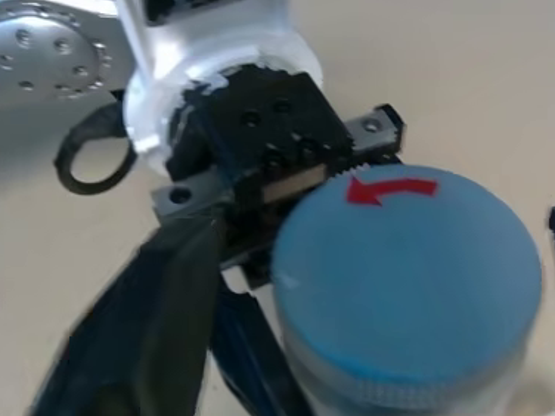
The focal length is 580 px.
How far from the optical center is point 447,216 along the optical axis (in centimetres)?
11.2

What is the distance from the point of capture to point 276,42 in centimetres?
18.1

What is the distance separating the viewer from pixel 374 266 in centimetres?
10.6

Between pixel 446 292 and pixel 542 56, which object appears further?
pixel 542 56

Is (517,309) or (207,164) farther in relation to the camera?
(207,164)

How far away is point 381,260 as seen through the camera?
106 millimetres

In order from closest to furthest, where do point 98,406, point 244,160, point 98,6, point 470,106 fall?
point 98,406
point 244,160
point 98,6
point 470,106

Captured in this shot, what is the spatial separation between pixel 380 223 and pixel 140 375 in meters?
0.053

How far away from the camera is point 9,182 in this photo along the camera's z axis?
0.375 meters

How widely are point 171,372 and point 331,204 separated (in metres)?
0.045

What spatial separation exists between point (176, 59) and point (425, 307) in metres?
0.109

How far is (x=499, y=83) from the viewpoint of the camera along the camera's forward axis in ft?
1.381

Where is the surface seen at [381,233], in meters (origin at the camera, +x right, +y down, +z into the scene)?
(0.020, 0.005, 0.111)

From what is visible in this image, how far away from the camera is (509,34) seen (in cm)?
46.1

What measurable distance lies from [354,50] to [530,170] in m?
0.171

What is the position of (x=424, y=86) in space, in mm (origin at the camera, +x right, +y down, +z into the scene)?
(109, -91, 423)

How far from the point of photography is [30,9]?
20.8 cm

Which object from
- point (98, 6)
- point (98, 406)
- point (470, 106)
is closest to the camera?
point (98, 406)

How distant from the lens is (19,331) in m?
0.307

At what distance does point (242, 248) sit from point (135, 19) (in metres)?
0.071

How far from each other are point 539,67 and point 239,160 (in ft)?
1.189

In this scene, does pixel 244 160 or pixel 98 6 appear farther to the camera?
pixel 98 6

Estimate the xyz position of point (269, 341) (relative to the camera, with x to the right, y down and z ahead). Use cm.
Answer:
(-0.2, 3.3, 14.4)
